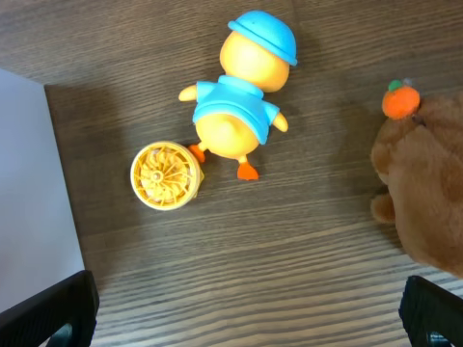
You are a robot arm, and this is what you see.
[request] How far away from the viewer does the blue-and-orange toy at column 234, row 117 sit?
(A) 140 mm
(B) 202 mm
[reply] (B)
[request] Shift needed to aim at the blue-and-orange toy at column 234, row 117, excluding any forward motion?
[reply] Left 14 mm / up 20 mm.
